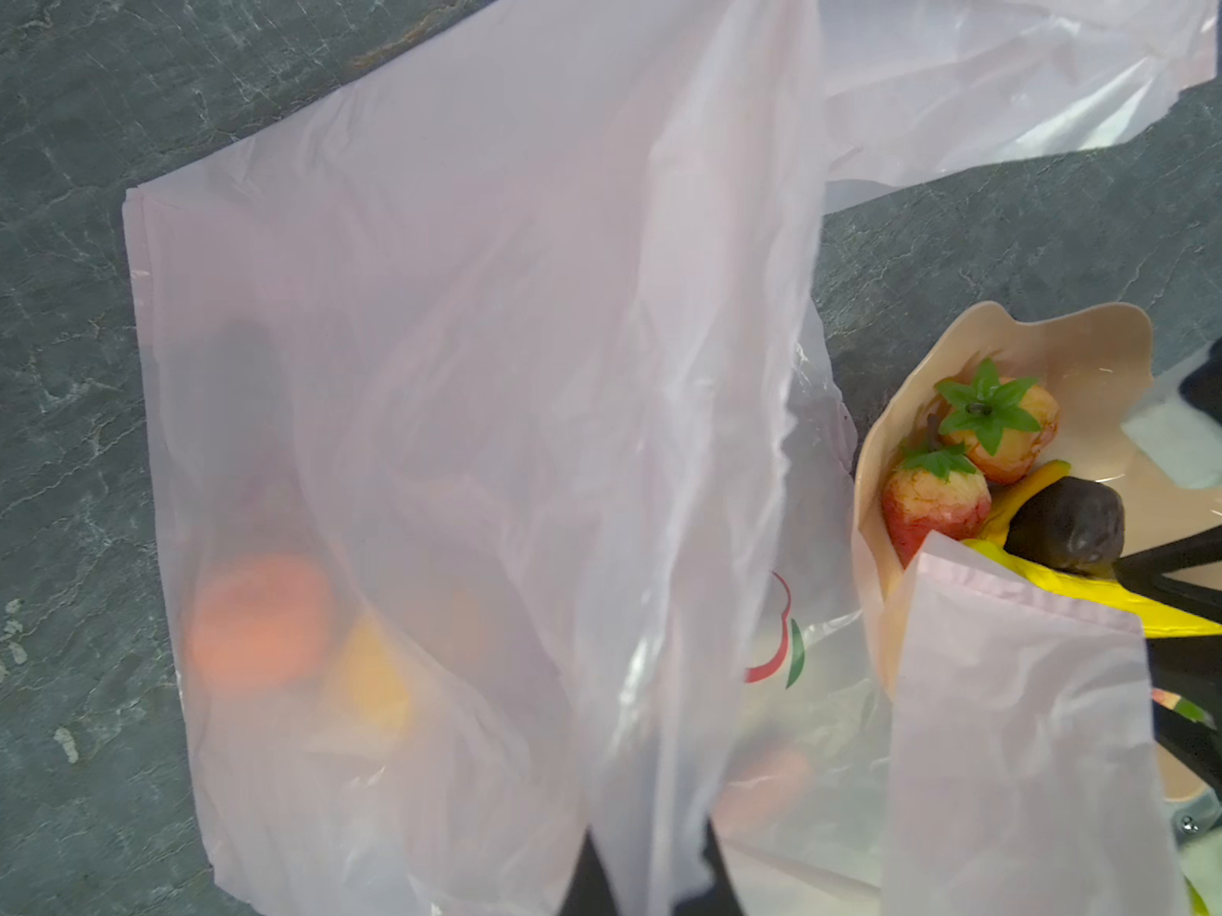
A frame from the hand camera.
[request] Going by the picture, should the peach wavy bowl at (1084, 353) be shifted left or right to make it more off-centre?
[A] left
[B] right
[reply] B
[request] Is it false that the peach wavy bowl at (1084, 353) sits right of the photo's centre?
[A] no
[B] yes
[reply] A
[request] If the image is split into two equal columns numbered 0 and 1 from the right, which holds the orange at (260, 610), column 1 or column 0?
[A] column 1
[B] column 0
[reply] A
